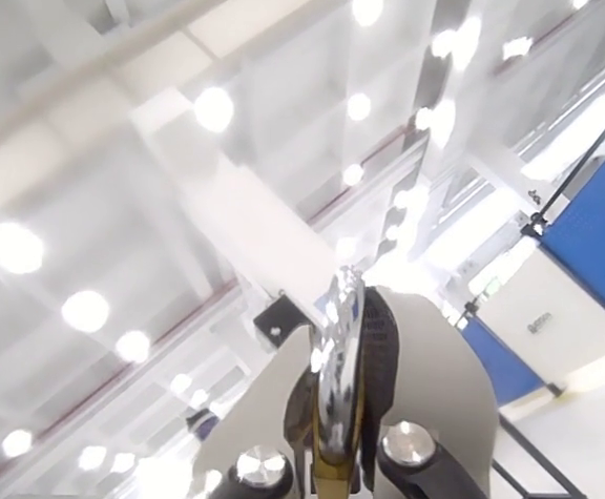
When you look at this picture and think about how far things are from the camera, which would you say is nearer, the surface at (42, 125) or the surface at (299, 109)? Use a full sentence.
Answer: Of the surface at (42, 125) and the surface at (299, 109), the one in front from the camera's view is the surface at (42, 125).
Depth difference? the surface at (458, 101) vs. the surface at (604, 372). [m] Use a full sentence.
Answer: Along the depth axis, the surface at (458, 101) lies beyond the surface at (604, 372) by 1.84 meters.
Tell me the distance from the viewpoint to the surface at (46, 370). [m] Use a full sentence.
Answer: The distance from the camera to the surface at (46, 370) is 4.44 meters.
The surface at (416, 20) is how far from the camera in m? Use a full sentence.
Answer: From the viewpoint of this photo, the surface at (416, 20) is 4.32 meters away.
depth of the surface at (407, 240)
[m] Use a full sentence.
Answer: The distance between the lens and the surface at (407, 240) is 5.90 meters.
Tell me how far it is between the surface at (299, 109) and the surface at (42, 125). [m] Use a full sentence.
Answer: The direct distance between the surface at (299, 109) and the surface at (42, 125) works out to 1.94 meters.
